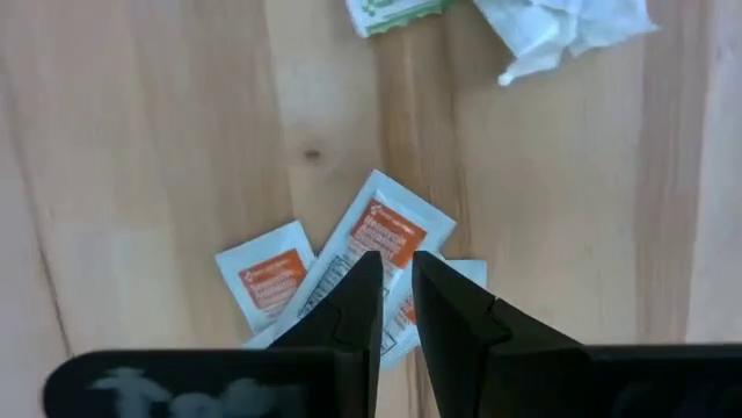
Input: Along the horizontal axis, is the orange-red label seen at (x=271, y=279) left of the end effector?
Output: yes
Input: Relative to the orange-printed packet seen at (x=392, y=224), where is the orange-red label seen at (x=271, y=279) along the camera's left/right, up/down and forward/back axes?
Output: left by 0.041 m, down by 0.019 m, forward by 0.005 m
